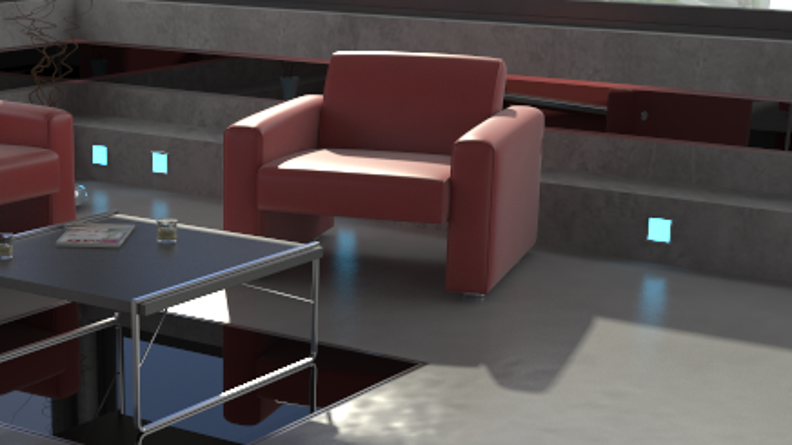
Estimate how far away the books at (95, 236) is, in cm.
581.9
